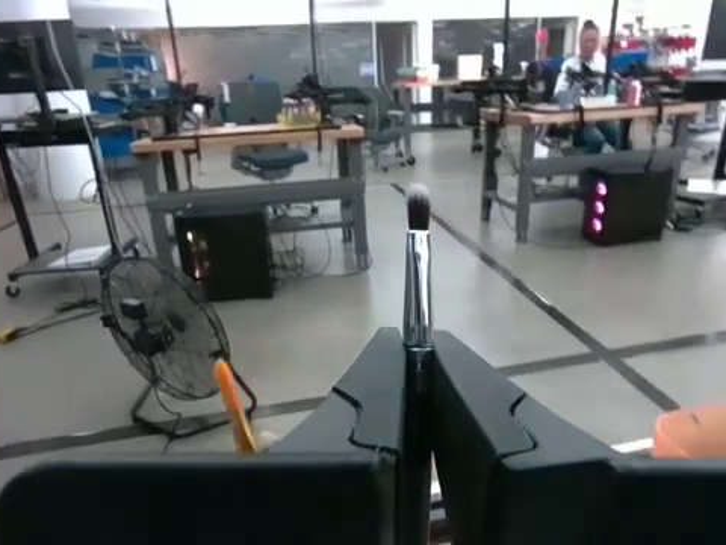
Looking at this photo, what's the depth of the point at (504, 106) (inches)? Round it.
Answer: I'd say 125 inches.
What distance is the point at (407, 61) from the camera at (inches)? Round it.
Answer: That's 203 inches.
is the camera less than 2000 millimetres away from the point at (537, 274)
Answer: No
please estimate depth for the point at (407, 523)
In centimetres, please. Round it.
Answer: Around 8 centimetres.
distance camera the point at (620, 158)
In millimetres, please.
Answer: Looks like 3055 millimetres.
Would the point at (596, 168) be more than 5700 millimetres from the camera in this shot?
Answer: No
